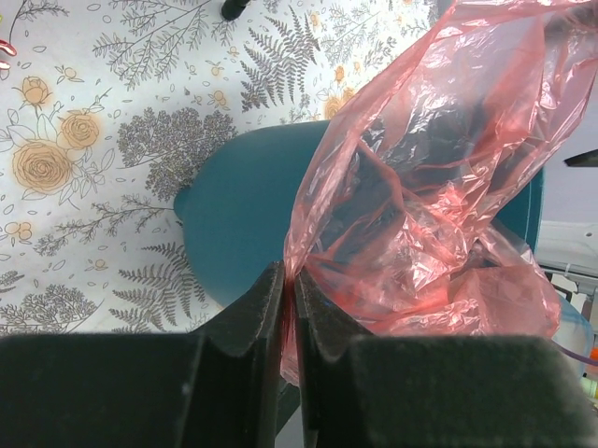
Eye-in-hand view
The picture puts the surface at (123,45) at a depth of 31 centimetres.
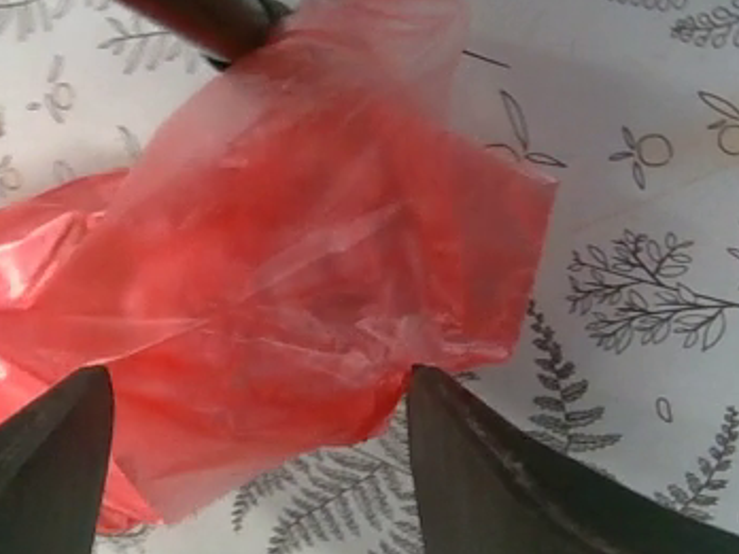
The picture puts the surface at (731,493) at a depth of 17 centimetres.
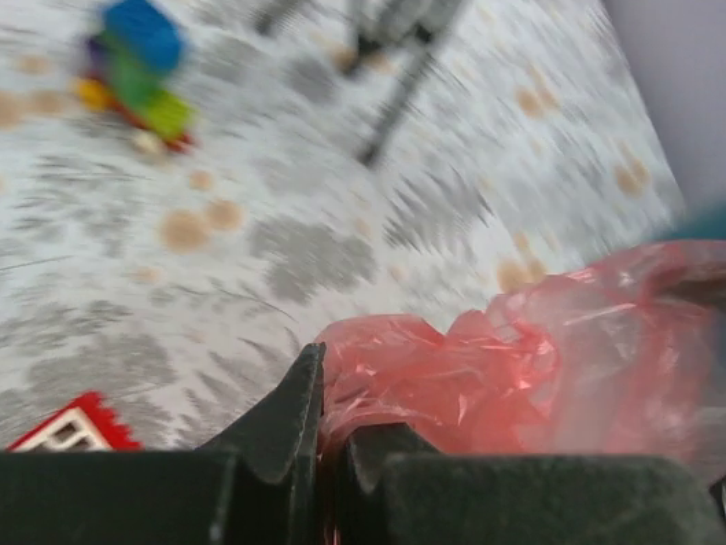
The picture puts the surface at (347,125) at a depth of 59 centimetres.
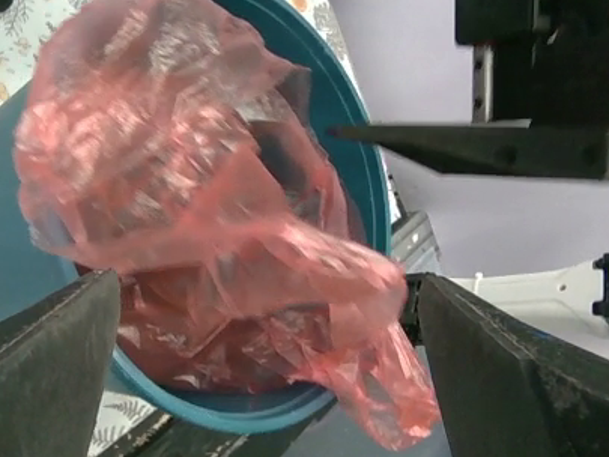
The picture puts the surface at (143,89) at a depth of 22 centimetres.
